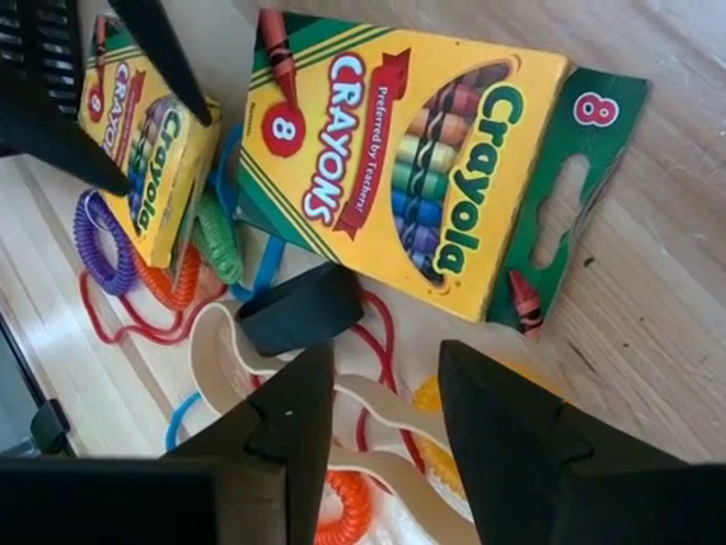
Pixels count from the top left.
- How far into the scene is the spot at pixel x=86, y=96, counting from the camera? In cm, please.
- 21.7 centimeters
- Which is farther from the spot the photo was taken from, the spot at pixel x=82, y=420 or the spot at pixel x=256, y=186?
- The spot at pixel x=82, y=420
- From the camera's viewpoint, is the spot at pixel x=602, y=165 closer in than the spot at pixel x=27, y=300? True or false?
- True
